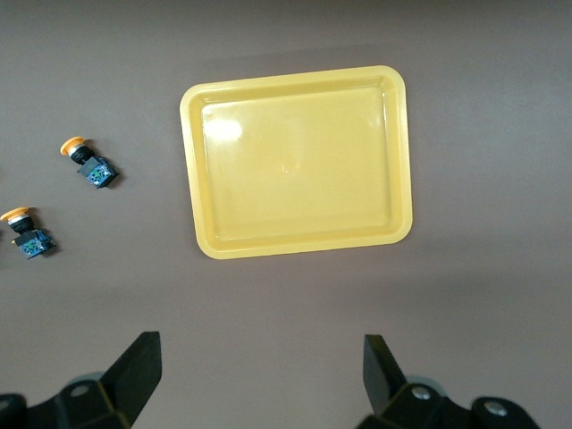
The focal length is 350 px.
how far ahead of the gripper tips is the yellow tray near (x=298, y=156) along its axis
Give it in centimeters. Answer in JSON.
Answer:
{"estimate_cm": 39.5}
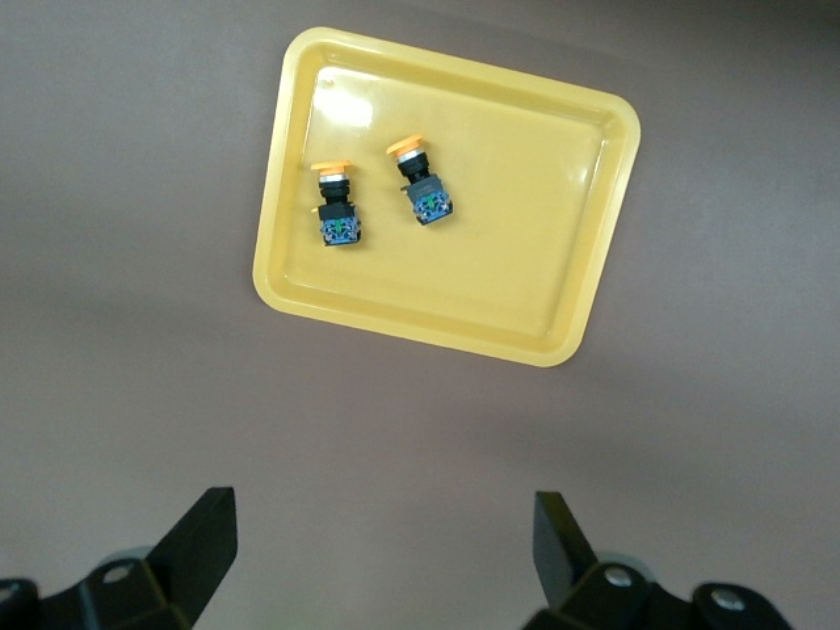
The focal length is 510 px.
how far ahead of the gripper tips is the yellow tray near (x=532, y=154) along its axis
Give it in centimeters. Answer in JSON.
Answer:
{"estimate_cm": 35.4}
